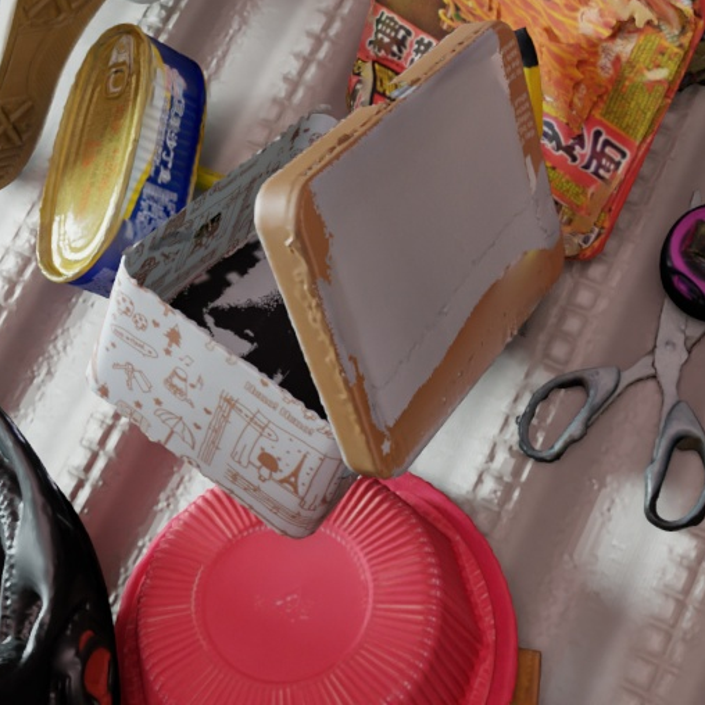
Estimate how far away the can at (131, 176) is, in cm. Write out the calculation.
Endpoints: (155, 39), (91, 292)
Real span ≈ 14.2 cm
Apparent span = sqrt((155 - 91)^2 + (292 - 39)^2) = 261 px
Focal length ≈ 1270 px
Depth = focal length * real span / apparent span = 1270 * 14.2 / 261 = 69.1 cm
